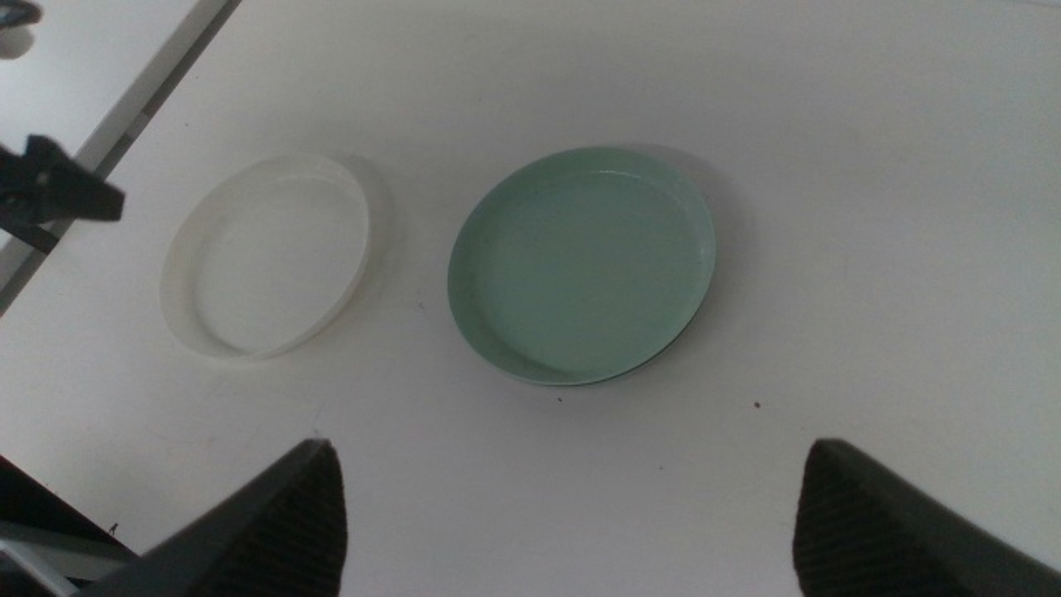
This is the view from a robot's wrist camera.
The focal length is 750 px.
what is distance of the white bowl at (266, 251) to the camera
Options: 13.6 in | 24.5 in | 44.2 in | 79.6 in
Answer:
24.5 in
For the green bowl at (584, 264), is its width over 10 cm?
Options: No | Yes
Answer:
Yes
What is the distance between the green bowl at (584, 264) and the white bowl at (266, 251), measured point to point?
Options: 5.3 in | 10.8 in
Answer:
10.8 in
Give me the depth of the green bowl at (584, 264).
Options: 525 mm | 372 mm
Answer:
525 mm
